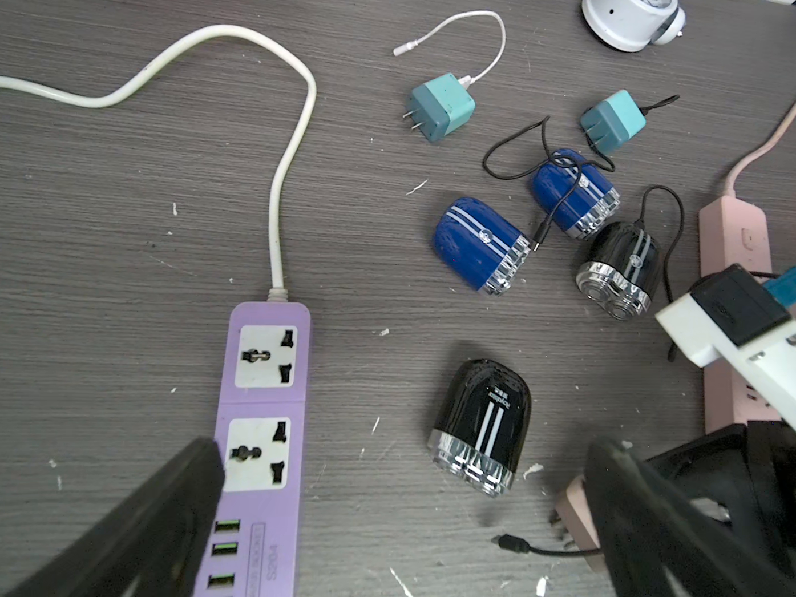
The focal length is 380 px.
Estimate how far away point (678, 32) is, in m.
0.42
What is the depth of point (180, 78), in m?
0.32
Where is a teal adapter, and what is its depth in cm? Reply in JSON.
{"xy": [440, 103], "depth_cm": 32.8}
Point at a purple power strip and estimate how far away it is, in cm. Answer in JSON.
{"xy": [246, 568], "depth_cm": 19.3}
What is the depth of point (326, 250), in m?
0.29
